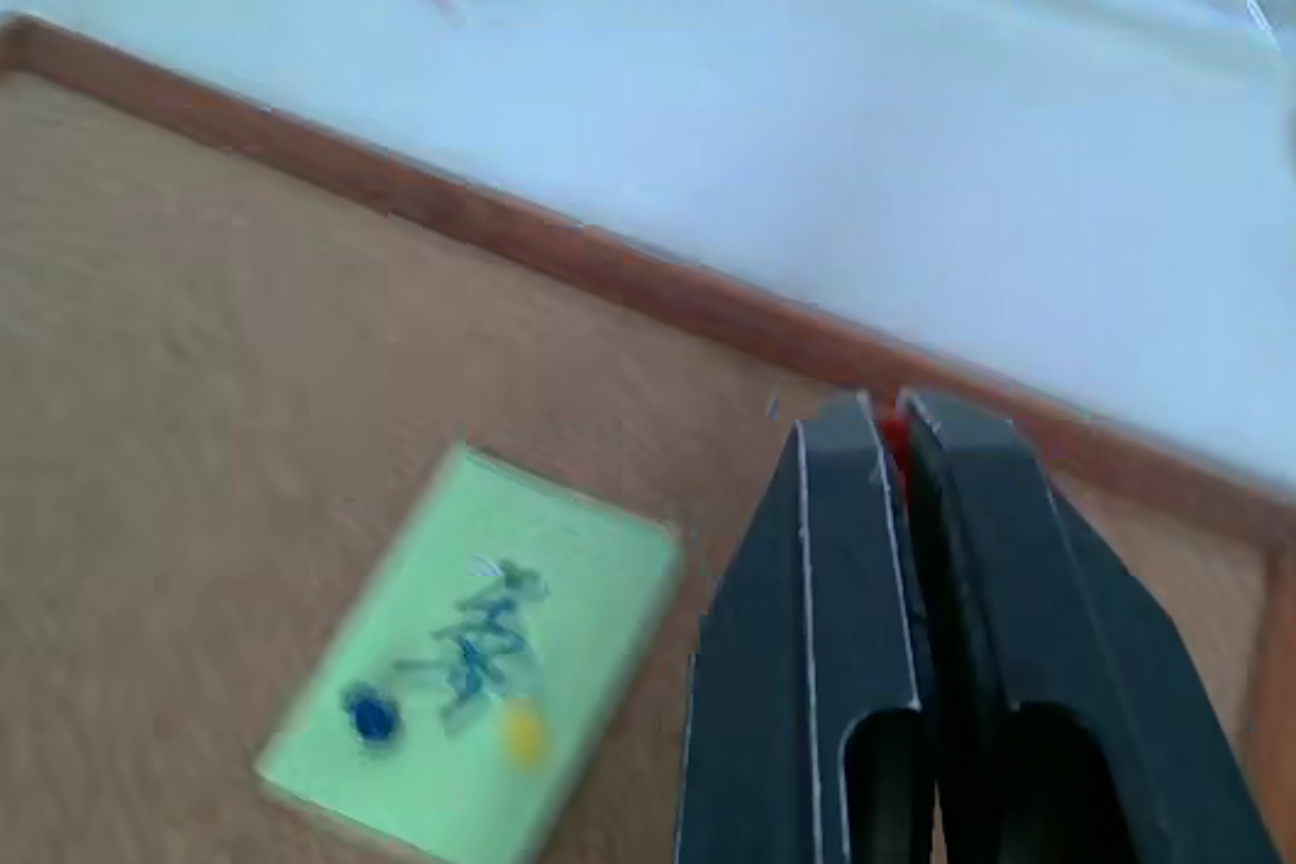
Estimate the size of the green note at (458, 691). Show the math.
Physical size ~ 7.2 cm
Opposite edges: (384, 835), (564, 489)
Size in the image = sqrt((564 - 384)**2 + (835 - 489)**2) = 390 px
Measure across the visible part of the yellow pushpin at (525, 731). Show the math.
Physical size ~ 1.2 cm
Opposite edges: (521, 699), (531, 766)
Size in the image = sqrt((531 - 521)**2 + (766 - 699)**2) = 68 px
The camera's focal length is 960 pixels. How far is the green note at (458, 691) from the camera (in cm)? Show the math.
Depth = focal length * physical size / size in the image = 960 * 7.2 / 390 = 17.7 cm
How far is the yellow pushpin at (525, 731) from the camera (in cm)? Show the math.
Depth = focal length * physical size / size in the image = 960 * 1.2 / 68 = 16.9 cm
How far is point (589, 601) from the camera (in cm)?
19.1
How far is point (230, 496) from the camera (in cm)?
20.2
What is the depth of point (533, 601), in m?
0.190
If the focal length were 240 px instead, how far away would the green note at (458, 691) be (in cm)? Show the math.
Depth = focal length * physical size / size in the image = 240 * 7.2 / 390 = 4.4 cm
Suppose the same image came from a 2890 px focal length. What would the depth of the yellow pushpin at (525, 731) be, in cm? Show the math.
Depth = focal length * physical size / size in the image = 2890 * 1.2 / 68 = 51.0 cm
